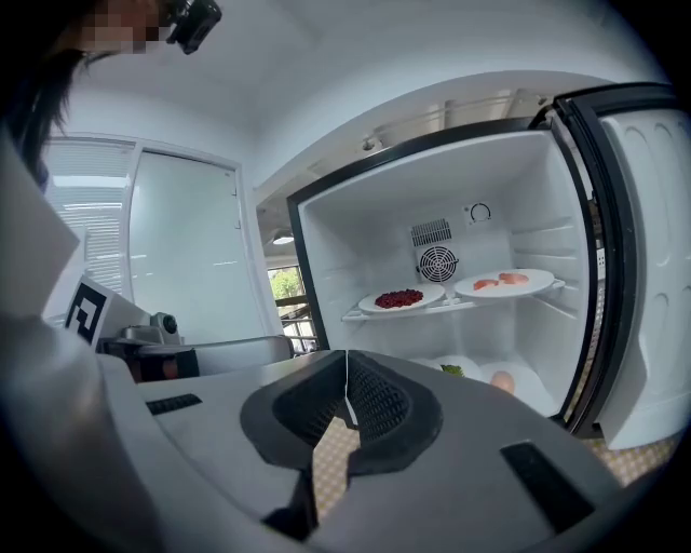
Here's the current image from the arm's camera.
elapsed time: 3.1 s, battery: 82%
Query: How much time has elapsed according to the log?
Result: 3.1 s
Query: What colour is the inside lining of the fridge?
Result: The inside of the fridge is white.
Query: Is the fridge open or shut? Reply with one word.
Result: Open
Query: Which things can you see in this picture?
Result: A fridge, plates of food, a gripper, a glass panel and a black-and-white marker.
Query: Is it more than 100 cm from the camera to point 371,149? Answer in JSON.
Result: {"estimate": true}
